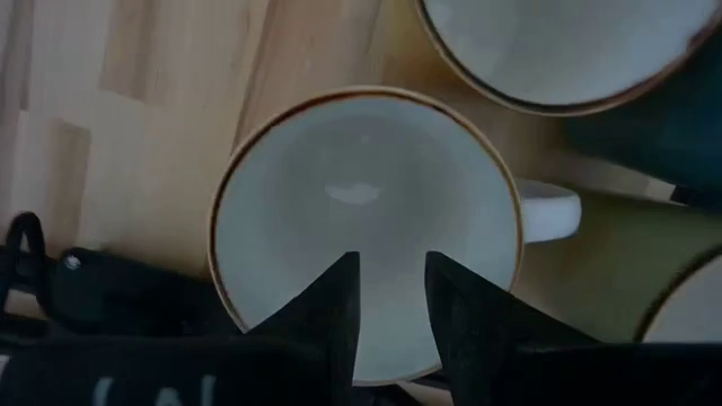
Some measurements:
Operator: Along the viewing direction, how far away is the spot at pixel (168,297)?
a) 26.3 centimetres
b) 99.8 centimetres
c) 51.3 centimetres
Robot: a
Operator: Camera distance of the spot at pixel (199,149)?
a) 15.3 centimetres
b) 9.0 centimetres
c) 26.1 centimetres
Robot: c
Operator: What depth does the camera see the spot at pixel (44,263) at?
a) 89.5 centimetres
b) 47.7 centimetres
c) 25.5 centimetres
Robot: c
Operator: The spot at pixel (474,332) — depth?
a) 65.9 centimetres
b) 31.2 centimetres
c) 14.8 centimetres
d) 7.0 centimetres
Robot: d
Operator: Range to the spot at pixel (67,165)?
a) 93.5 centimetres
b) 25.6 centimetres
c) 48.9 centimetres
Robot: b
Operator: please estimate depth for the spot at pixel (104,125)
a) 25.1 centimetres
b) 11.6 centimetres
c) 117.1 centimetres
d) 54.2 centimetres
Robot: a
